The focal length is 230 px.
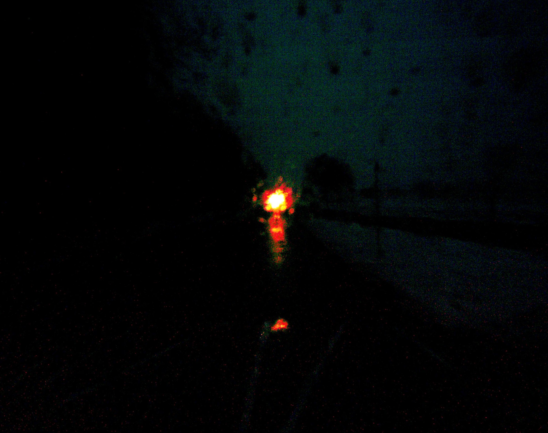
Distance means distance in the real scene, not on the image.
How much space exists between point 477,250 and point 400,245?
1.74 m

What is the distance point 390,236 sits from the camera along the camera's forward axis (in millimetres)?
8622

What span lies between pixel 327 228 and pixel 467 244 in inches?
203

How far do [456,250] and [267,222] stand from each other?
12.5 m

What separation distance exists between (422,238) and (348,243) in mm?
2794

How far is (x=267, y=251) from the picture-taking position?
305 inches

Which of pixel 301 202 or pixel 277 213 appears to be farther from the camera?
pixel 301 202

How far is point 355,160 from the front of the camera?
23.4 metres

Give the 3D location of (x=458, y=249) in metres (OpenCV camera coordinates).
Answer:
(4.82, 0.87, 6.19)

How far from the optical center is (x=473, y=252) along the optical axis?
5990 mm

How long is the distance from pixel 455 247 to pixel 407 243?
1156mm

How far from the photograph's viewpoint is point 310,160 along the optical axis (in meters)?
45.5

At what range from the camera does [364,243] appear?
7.37 m

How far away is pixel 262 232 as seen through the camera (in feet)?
40.3

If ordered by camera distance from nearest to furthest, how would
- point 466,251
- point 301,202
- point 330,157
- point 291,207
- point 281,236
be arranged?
point 466,251, point 281,236, point 291,207, point 330,157, point 301,202

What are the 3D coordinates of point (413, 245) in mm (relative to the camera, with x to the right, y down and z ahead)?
(4176, 846, 7044)

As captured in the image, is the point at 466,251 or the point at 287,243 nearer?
the point at 466,251

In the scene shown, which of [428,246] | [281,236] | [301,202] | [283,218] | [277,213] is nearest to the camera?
[428,246]

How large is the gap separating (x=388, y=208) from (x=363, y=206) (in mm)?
4507

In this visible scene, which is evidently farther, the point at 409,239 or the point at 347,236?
the point at 347,236

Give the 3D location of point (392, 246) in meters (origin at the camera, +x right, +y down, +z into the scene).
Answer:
(3.40, 0.87, 6.75)

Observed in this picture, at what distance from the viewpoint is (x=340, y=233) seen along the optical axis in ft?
31.4

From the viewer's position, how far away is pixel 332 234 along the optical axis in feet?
31.2
